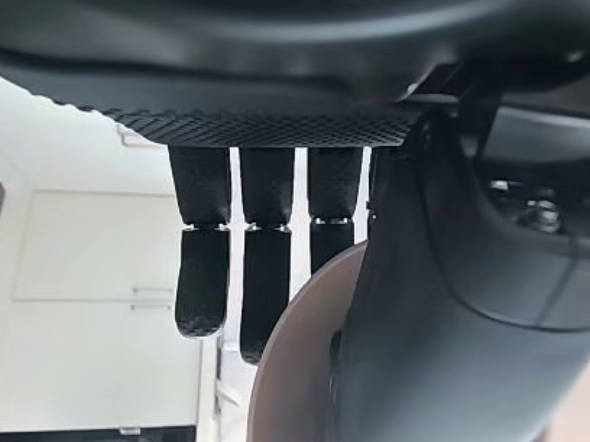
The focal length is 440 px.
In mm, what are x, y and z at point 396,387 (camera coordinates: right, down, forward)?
(18, 29, 74)

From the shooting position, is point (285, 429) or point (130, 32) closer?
point (130, 32)

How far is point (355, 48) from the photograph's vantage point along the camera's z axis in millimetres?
52

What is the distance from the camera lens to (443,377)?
0.219ft

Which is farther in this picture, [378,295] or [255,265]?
[255,265]

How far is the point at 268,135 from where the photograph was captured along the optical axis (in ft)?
0.296

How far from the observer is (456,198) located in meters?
0.056

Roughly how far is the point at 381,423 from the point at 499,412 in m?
0.022

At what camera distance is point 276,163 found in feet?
0.444

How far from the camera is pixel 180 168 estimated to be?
0.132 meters

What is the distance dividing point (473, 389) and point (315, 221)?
0.095 meters

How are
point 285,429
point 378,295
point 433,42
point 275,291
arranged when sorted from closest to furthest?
point 433,42 → point 378,295 → point 285,429 → point 275,291

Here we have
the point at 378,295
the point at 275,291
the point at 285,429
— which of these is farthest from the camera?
the point at 275,291

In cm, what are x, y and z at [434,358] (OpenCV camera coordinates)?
(2.1, 2.1, 6.6)

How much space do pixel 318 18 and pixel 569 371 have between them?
0.059m

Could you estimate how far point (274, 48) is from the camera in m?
0.052

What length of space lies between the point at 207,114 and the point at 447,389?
5.9 cm

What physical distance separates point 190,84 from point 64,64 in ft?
0.049

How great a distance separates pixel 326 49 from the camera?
5.2 cm

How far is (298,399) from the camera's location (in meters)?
0.113

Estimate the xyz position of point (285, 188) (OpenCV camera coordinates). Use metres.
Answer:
(-0.003, -0.011, 0.145)

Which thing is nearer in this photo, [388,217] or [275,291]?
[388,217]
